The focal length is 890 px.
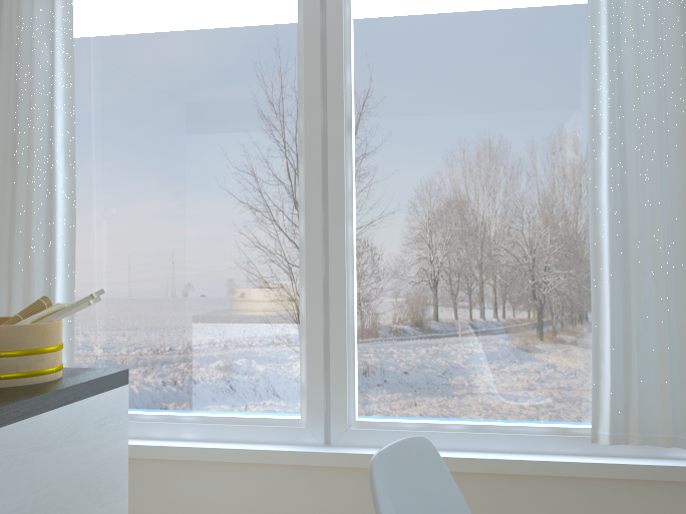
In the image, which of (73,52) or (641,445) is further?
(73,52)

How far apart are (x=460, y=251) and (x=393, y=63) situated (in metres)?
0.75

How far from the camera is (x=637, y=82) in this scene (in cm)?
301

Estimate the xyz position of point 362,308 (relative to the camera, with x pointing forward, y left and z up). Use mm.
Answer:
(3340, -72, -189)

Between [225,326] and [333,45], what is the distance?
1.15 m

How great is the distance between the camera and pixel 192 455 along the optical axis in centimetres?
330

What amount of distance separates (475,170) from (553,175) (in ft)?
0.90

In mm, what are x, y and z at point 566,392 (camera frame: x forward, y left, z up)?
(3221, -787, -476)

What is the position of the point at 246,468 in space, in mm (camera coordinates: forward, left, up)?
(3315, 359, -779)

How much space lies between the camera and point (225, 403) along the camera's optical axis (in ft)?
11.2

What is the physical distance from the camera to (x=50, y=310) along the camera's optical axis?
222cm

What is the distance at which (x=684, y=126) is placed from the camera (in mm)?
2970

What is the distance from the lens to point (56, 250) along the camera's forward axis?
11.0 ft

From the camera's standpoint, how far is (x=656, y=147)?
2988mm

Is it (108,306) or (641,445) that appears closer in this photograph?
(641,445)

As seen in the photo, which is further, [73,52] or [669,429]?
[73,52]

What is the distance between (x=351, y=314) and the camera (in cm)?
333

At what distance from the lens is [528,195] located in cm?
324

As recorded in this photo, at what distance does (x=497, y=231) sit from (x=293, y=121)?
2.87 ft

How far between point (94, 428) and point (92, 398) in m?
0.07

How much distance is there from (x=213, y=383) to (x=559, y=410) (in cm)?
128
